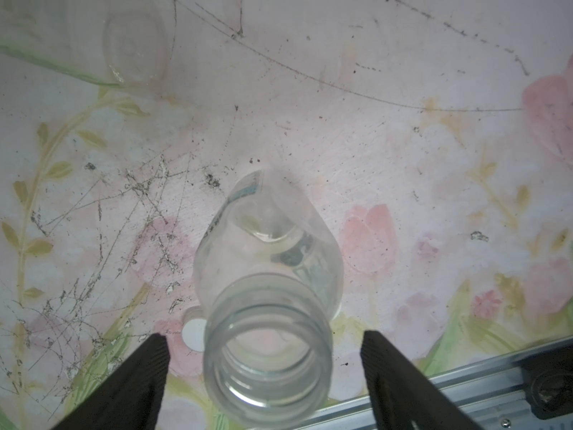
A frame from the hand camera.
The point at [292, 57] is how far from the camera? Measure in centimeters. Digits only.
19.3
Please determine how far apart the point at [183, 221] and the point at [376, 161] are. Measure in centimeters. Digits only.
18.2
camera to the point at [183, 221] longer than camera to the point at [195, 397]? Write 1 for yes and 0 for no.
0
